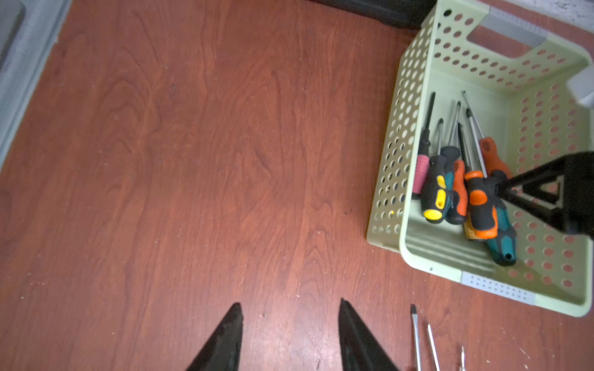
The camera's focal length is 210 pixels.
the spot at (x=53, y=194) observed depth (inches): 9.1
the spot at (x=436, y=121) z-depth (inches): 12.2
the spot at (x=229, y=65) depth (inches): 11.2
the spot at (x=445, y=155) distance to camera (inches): 11.1
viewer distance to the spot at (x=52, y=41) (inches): 10.1
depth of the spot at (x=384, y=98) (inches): 12.1
